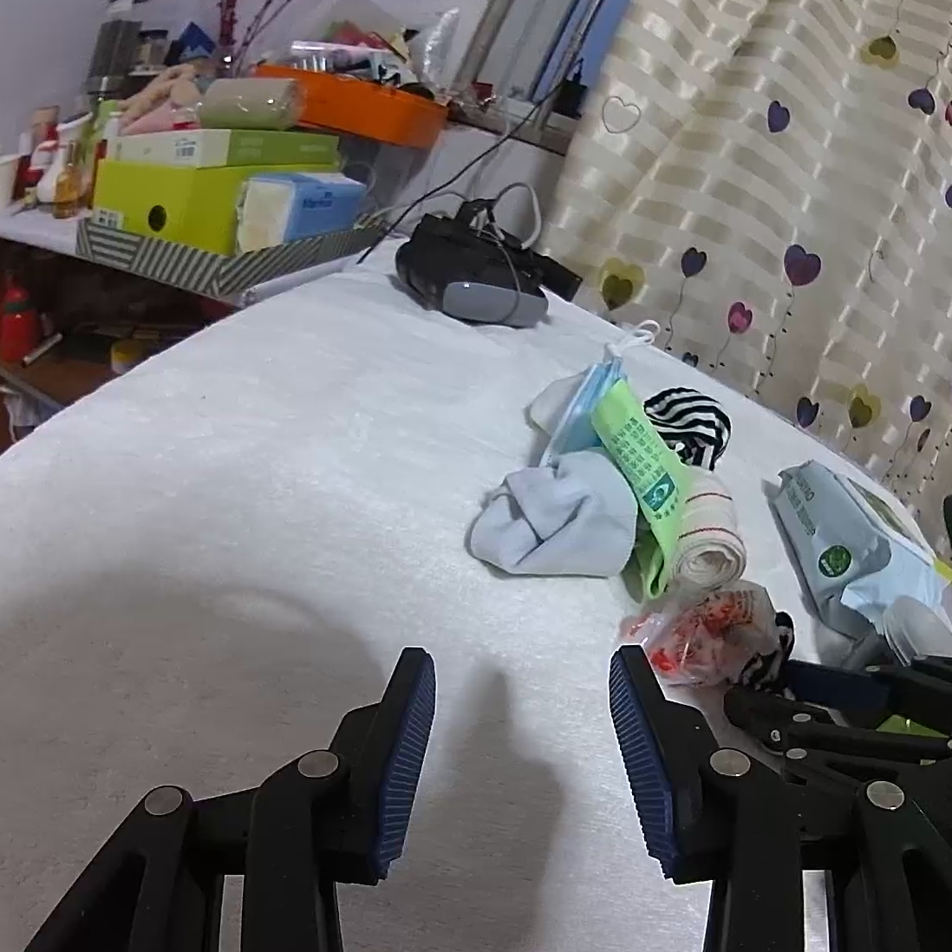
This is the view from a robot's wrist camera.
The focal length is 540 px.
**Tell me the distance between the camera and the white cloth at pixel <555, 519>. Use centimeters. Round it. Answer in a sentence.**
Along the camera's viewing axis, the white cloth at pixel <555, 519> is 22 cm out.

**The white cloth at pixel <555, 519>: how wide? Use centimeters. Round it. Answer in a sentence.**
The width across the white cloth at pixel <555, 519> works out to 7 cm.

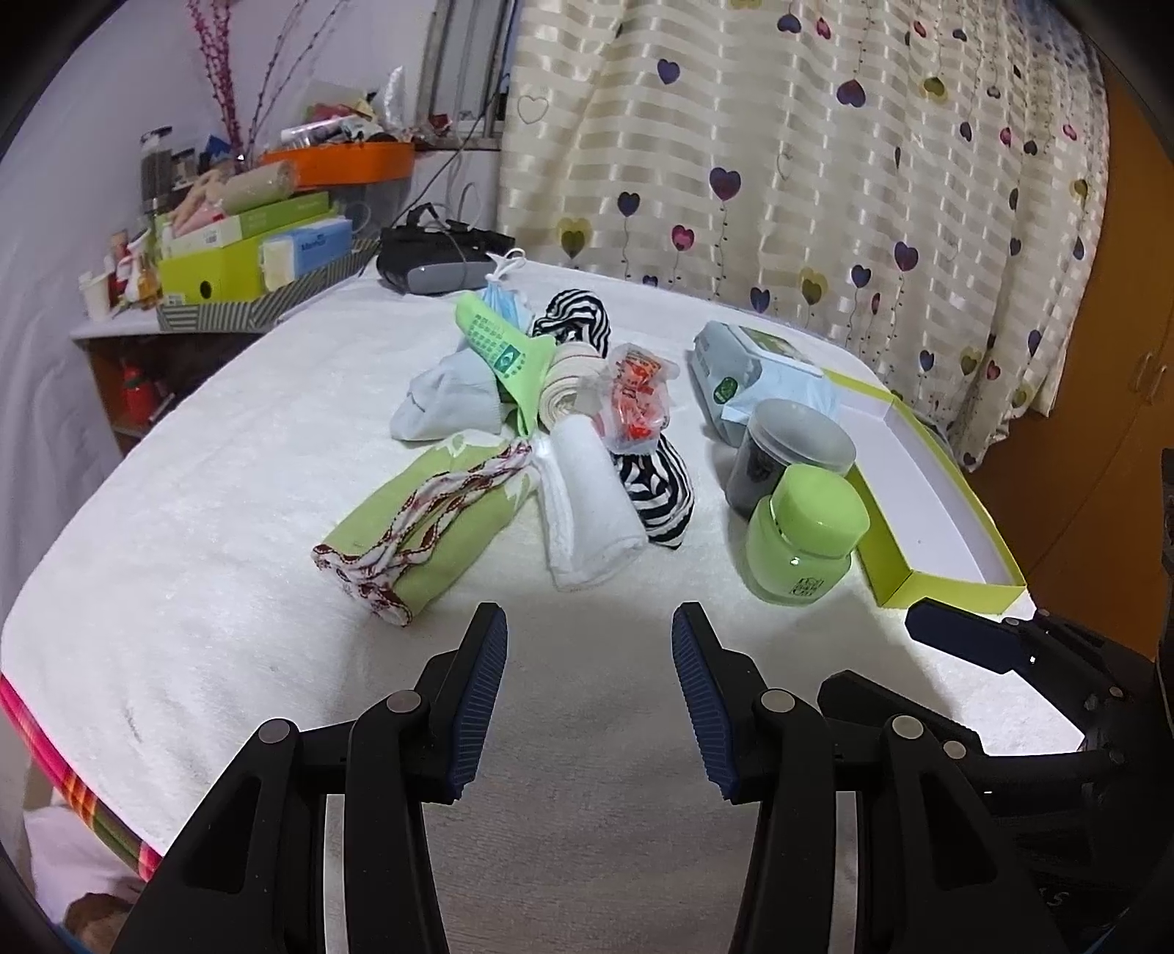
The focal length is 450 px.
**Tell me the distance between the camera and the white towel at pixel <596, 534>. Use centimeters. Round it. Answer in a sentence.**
Along the camera's viewing axis, the white towel at pixel <596, 534> is 20 cm out.

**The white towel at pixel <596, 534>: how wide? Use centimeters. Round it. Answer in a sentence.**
The width across the white towel at pixel <596, 534> works out to 4 cm.

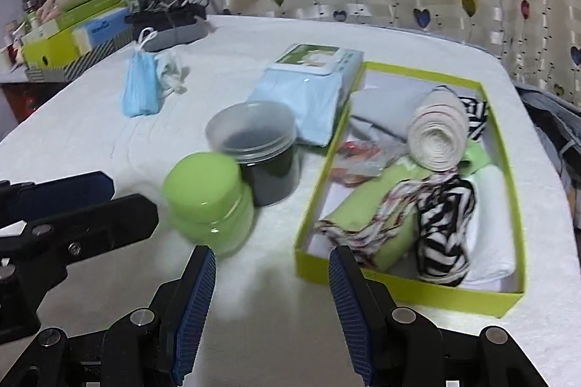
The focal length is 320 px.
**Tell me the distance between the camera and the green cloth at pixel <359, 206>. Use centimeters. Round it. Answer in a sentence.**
Along the camera's viewing axis, the green cloth at pixel <359, 206> is 20 cm out.

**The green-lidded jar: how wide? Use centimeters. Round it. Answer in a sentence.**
The width across the green-lidded jar works out to 6 cm.

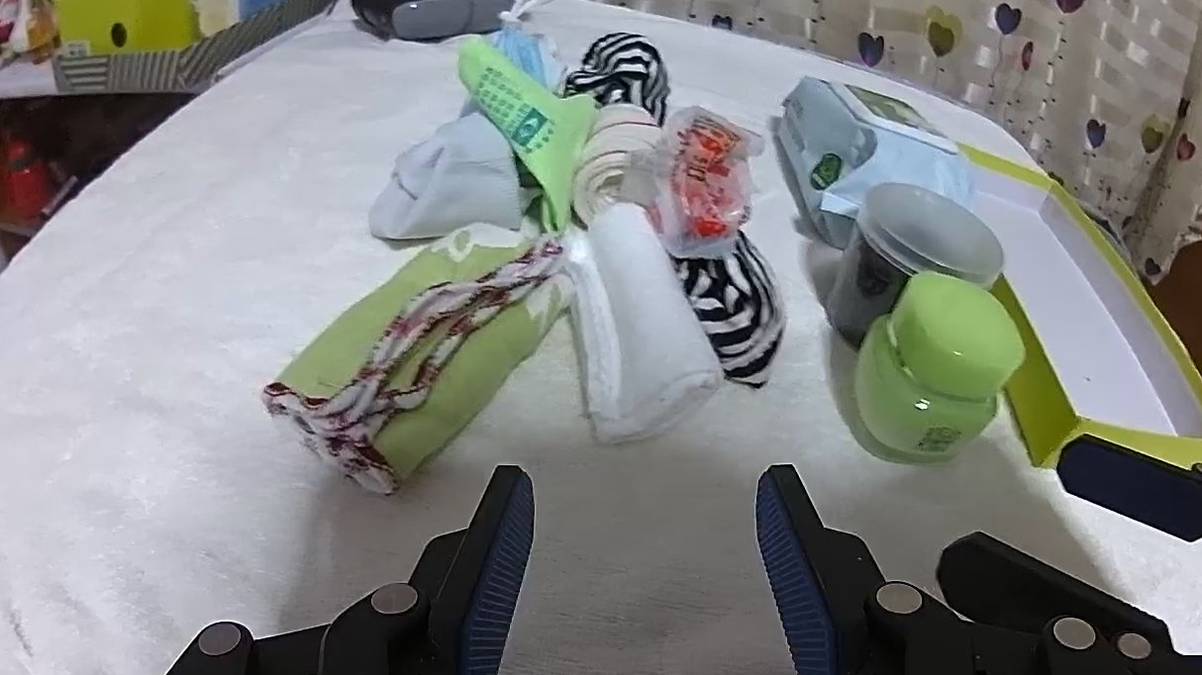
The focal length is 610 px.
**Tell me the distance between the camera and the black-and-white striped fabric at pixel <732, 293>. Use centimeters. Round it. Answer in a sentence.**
Along the camera's viewing axis, the black-and-white striped fabric at pixel <732, 293> is 24 cm out.

